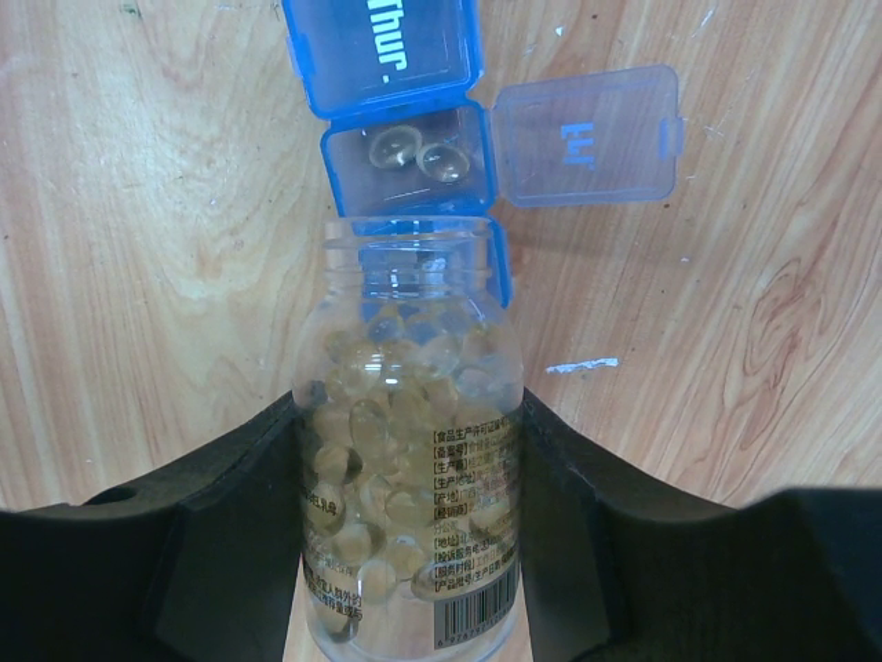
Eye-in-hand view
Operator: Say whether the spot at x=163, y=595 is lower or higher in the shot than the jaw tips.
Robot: Lower.
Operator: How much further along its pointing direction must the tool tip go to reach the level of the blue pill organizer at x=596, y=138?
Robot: 2.7cm.
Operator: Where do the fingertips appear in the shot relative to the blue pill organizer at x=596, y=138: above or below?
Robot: Below.
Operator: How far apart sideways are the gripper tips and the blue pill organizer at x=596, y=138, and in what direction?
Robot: Right by 4.2cm.
